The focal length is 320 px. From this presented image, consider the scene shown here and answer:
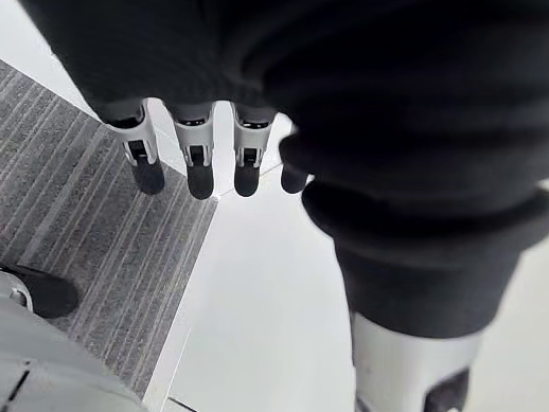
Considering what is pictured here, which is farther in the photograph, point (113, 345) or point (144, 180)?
point (113, 345)

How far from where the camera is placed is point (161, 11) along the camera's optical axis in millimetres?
56

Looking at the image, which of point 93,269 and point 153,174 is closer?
point 153,174

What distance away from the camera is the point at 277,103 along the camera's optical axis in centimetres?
6.6

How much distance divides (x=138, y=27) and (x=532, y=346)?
0.808 feet

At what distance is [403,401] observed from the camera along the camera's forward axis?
0.07 metres

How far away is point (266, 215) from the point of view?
0.53 metres

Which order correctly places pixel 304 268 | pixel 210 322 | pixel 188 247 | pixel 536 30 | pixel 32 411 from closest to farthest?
pixel 536 30 < pixel 32 411 < pixel 304 268 < pixel 210 322 < pixel 188 247

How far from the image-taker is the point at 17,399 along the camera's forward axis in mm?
113

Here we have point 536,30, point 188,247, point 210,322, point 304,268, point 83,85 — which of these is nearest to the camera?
point 536,30

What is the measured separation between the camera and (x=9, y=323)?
179 millimetres

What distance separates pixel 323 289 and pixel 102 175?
0.44 meters

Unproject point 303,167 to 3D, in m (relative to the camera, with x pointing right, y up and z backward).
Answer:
(0.006, 0.008, -0.069)

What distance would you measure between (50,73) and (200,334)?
0.48 m

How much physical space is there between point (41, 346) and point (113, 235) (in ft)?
1.38

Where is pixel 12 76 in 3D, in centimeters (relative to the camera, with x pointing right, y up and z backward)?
(-42.3, 20.8, -50.2)

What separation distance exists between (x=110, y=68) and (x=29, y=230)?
53.9 centimetres

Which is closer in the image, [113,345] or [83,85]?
[83,85]

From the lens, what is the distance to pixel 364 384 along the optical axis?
8.1 cm

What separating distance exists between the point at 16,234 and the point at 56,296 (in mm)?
110

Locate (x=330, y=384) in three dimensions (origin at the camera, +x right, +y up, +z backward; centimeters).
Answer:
(4.9, -16.1, -28.5)

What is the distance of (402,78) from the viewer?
0.166 feet

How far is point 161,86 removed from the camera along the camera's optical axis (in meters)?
0.07
